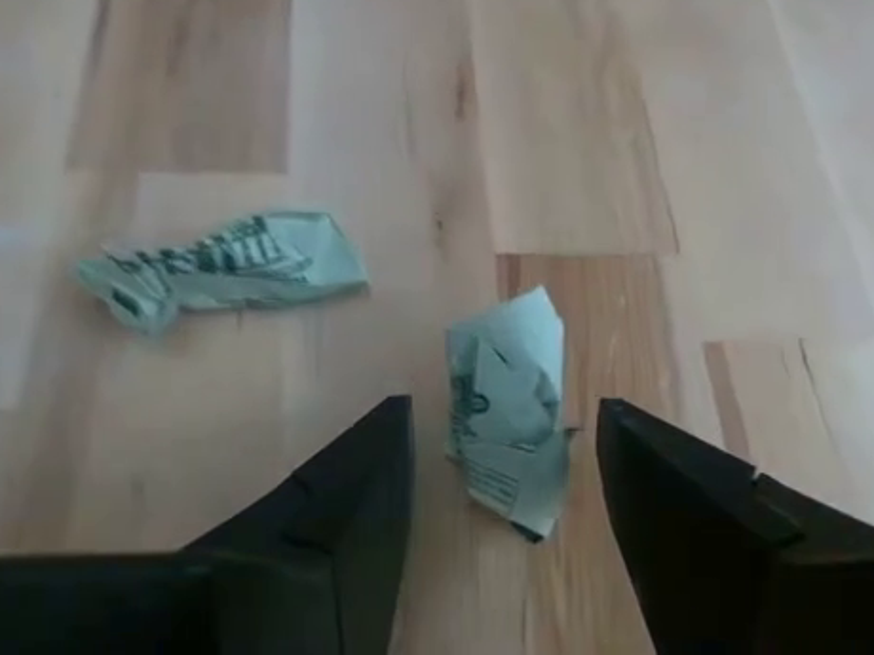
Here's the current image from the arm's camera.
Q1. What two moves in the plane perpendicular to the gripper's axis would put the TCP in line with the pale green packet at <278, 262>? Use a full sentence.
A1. To line the gripper up with the pale green packet at <278, 262> in its own frame, it should move 4.4 centimeters to the left and 2.4 centimeters up.

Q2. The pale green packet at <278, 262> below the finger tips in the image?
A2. No.

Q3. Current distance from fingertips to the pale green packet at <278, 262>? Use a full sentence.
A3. The gap between the jaw tips and the pale green packet at <278, 262> is about 5.4 centimeters.

